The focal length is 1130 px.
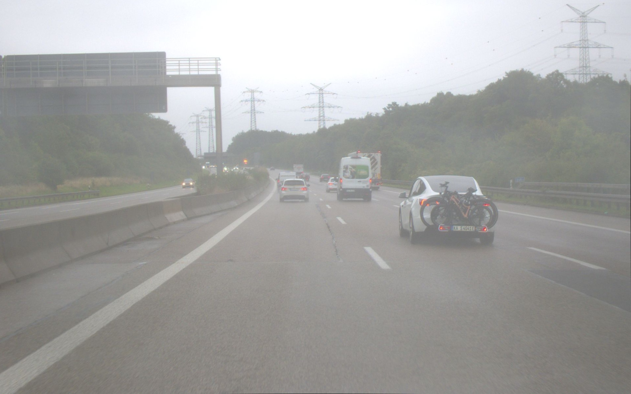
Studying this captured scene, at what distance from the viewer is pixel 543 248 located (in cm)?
2432

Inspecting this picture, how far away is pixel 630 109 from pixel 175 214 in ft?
124

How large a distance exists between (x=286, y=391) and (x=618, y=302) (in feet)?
23.4

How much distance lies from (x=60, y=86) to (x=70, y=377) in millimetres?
57380

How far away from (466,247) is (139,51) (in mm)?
45227

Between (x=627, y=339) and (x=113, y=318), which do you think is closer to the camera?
(x=627, y=339)

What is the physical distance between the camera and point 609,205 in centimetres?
4943

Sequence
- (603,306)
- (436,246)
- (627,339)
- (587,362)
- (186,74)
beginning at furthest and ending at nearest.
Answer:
(186,74)
(436,246)
(603,306)
(627,339)
(587,362)

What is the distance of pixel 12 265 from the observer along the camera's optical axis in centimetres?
1664

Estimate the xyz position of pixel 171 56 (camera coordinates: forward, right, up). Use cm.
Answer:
(6577, -830, 793)

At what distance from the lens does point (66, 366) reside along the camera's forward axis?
30.6ft

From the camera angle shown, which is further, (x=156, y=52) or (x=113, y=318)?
(x=156, y=52)

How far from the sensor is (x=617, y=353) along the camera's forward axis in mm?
9877

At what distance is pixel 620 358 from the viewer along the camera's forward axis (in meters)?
9.62

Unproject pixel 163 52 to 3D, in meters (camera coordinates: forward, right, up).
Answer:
(65.66, -8.74, 8.15)

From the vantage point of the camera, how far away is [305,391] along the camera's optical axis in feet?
26.7

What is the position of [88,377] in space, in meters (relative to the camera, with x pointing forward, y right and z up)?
(8.66, -1.73, -1.41)

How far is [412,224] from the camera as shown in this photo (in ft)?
77.9

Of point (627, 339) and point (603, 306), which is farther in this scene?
point (603, 306)

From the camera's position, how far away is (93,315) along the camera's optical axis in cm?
1296

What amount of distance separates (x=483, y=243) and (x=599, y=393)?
603 inches

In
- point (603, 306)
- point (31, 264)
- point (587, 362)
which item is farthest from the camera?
point (31, 264)

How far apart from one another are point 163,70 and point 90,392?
5839 cm
